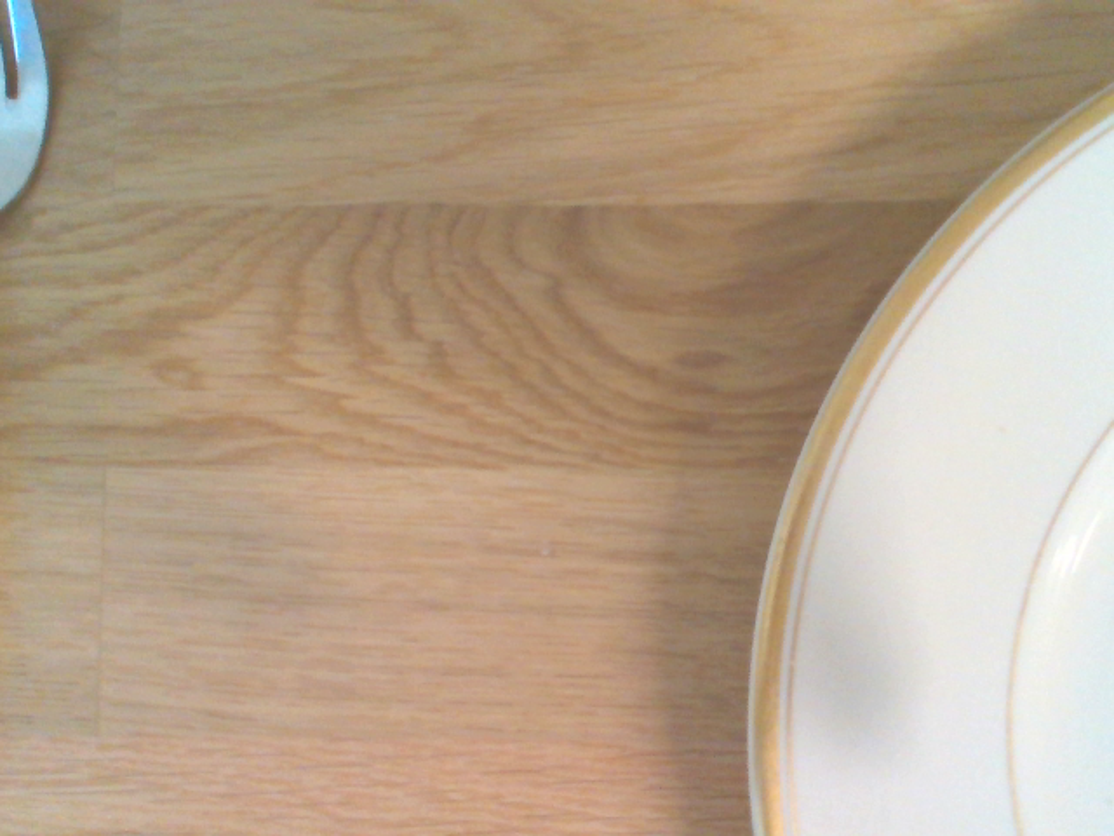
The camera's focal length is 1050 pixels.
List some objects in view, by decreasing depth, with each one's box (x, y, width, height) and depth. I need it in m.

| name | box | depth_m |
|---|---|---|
| silver metal fork | [0, 0, 49, 209] | 0.206 |
| white plate | [750, 89, 364, 747] | 0.177 |

